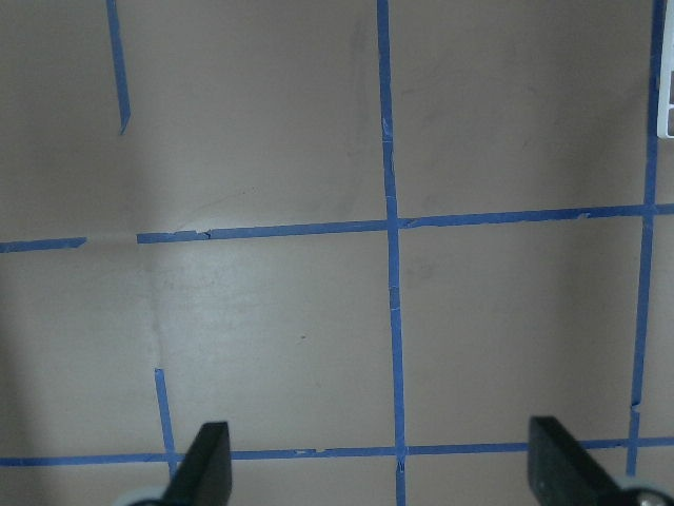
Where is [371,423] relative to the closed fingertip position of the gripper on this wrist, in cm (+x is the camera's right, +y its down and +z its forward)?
(2.2, 11.9, 35.0)

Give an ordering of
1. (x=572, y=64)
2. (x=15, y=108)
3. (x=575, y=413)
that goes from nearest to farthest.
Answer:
(x=572, y=64) < (x=15, y=108) < (x=575, y=413)

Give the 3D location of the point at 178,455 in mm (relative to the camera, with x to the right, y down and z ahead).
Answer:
(-173, 219, 527)

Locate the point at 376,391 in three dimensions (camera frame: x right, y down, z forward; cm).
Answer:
(3.8, 14.2, 50.3)

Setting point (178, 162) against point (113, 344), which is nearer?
point (178, 162)

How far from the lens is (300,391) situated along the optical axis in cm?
50.7

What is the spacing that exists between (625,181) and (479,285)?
16.2 cm

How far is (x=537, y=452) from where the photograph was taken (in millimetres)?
138

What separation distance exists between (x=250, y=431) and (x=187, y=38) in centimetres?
39.3

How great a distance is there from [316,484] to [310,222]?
283 mm

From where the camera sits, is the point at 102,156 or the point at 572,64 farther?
the point at 102,156

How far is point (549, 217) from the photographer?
18.13 inches

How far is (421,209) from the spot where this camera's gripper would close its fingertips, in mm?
327

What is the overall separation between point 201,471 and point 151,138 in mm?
407

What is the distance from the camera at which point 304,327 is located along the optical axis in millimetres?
493

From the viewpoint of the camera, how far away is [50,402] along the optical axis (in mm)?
522

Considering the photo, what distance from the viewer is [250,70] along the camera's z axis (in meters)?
0.45

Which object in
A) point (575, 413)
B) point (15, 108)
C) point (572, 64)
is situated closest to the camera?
point (572, 64)

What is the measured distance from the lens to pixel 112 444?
528 millimetres

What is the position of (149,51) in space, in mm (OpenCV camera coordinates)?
(-174, -185, 447)

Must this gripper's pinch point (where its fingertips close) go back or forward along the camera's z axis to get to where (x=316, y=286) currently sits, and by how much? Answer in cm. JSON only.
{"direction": "forward", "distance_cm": 32.4}

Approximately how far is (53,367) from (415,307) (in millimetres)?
383

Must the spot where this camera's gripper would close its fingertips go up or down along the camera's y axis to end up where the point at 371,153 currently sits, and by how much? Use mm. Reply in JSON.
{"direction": "up", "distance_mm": 150}

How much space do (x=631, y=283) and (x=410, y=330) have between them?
21.6cm

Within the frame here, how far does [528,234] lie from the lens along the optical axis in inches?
18.29

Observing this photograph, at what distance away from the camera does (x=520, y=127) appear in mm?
446

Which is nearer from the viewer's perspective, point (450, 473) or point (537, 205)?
point (537, 205)
